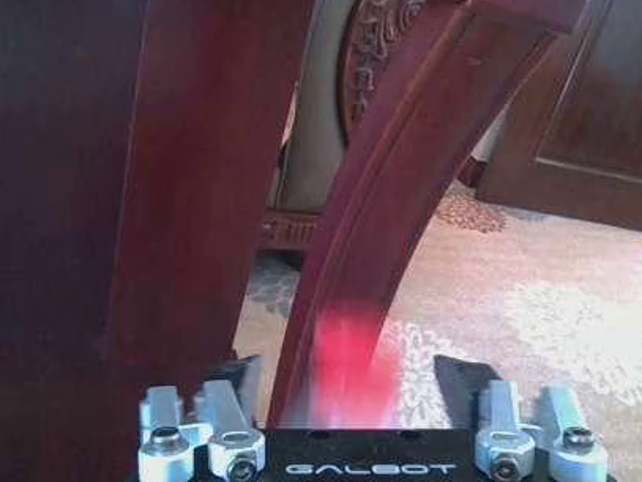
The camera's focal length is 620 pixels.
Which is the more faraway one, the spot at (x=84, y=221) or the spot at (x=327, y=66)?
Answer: the spot at (x=327, y=66)
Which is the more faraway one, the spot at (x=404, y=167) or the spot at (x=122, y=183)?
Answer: the spot at (x=122, y=183)
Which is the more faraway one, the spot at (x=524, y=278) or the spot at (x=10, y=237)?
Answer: the spot at (x=524, y=278)
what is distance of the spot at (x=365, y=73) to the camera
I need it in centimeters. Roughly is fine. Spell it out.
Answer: one hundred two centimetres
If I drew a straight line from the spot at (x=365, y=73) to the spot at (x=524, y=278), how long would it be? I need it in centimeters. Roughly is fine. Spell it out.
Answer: eighty centimetres
